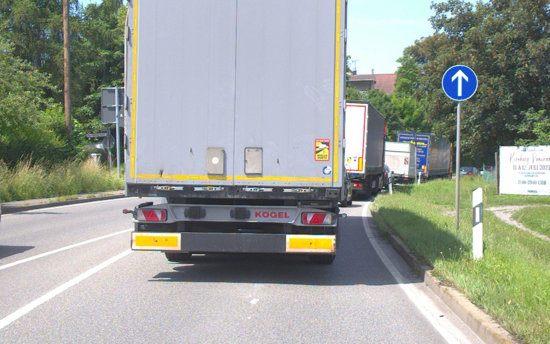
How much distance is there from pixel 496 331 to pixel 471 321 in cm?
112

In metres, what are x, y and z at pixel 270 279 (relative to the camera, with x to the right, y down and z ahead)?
(-0.06, 1.30, 13.37)

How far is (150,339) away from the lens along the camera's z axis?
9.11m

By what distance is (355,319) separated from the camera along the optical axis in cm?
1035

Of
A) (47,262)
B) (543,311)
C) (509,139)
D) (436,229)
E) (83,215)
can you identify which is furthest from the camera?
(509,139)

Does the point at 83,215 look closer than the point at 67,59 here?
Yes

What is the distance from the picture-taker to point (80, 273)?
44.7 ft

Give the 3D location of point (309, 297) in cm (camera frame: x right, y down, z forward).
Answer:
(37, 136, 1199)

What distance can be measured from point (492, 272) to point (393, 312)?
7.20ft

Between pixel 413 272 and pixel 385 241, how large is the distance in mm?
5433

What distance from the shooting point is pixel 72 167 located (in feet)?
120

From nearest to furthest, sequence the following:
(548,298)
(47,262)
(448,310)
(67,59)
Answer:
(548,298)
(448,310)
(47,262)
(67,59)

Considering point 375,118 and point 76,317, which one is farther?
point 375,118

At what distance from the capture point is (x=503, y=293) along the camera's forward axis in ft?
34.5

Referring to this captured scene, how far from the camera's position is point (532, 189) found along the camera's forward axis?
39826mm

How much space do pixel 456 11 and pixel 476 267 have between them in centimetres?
4034

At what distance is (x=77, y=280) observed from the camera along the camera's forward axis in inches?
515

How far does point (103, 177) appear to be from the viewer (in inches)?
1533

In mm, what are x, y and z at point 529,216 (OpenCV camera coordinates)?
(6928, 1200, 29906)

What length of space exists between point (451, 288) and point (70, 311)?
403 cm

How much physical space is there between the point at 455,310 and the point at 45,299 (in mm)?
4174

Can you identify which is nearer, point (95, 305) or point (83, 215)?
point (95, 305)

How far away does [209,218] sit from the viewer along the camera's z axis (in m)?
12.9
